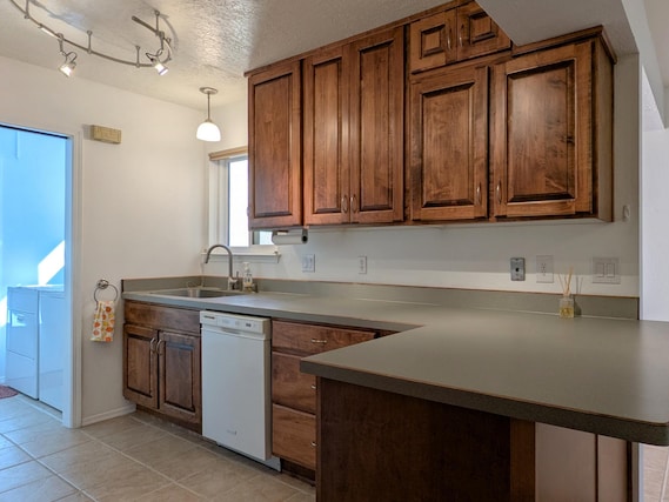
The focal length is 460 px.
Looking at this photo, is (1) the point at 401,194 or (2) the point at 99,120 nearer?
(1) the point at 401,194

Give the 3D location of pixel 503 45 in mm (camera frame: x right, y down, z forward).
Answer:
(706, -858, 1918)

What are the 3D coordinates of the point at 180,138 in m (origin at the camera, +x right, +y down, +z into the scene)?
(-1.21, -0.89, 3.71)

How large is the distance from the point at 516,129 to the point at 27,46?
8.76ft

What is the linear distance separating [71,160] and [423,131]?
2.36 m

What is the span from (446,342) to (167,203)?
2.80m

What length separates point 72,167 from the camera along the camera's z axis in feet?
10.2

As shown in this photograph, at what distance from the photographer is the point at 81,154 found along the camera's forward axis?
3141 millimetres

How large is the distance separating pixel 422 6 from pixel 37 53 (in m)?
2.23

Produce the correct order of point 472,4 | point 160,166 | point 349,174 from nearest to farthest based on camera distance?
point 472,4, point 349,174, point 160,166

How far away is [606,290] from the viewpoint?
1991 millimetres

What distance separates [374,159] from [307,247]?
945mm

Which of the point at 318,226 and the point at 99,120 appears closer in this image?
the point at 318,226

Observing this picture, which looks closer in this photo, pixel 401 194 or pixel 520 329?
pixel 520 329

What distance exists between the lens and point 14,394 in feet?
12.6

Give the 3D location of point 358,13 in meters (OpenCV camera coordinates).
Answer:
(0.11, -1.13, 2.22)

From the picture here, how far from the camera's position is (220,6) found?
2.17 metres

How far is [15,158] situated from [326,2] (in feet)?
11.8

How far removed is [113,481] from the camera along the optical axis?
2403 millimetres

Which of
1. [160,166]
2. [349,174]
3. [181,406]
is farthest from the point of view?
[160,166]

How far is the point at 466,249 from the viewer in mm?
2401

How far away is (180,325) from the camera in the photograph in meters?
2.91

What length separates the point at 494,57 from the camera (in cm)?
195
